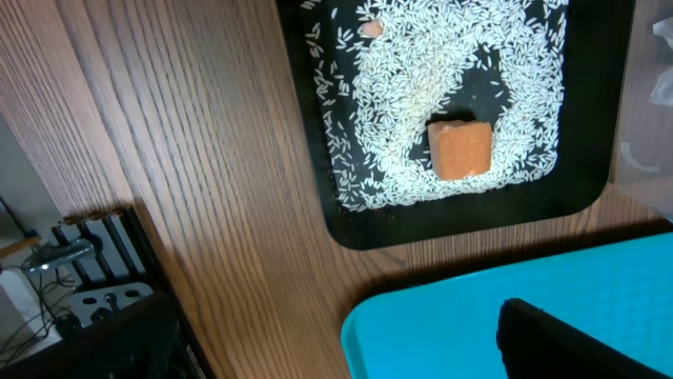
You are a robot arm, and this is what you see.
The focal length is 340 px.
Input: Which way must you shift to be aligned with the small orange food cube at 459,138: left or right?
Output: Right
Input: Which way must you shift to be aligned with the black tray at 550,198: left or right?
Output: Right
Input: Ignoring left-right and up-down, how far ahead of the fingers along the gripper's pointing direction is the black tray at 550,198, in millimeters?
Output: 162 mm
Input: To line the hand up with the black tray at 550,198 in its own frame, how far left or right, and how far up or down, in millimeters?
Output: 165 mm right, 48 mm down
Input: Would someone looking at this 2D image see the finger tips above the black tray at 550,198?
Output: No
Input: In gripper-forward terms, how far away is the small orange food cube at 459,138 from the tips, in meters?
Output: 0.143 m
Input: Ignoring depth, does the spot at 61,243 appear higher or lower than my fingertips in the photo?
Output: Higher
